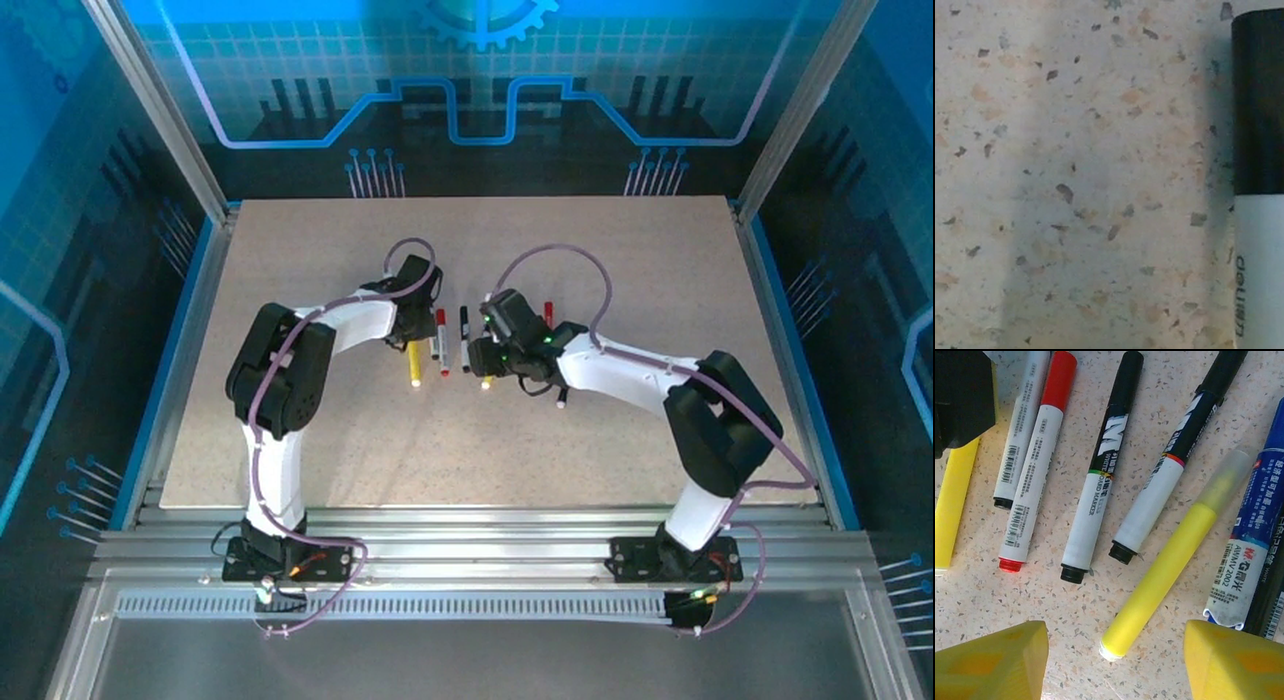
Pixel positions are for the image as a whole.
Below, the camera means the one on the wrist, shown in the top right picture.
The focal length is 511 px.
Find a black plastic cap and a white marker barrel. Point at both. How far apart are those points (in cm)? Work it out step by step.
Black plastic cap: pixel (1278, 83), depth ≈ 8.3 cm
White marker barrel: pixel (1278, 303), depth ≈ 8.3 cm
Difference across the image ≈ 3.6 cm
Depth difference = 8.3 − 8.3 = 0.0 cm
Distance = √(difference across the image² + depth difference²) = √(3.6² + 0.0²) = 3.6 cm
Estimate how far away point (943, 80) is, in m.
0.096
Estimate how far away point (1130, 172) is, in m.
0.097
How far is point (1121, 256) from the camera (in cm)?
9.6
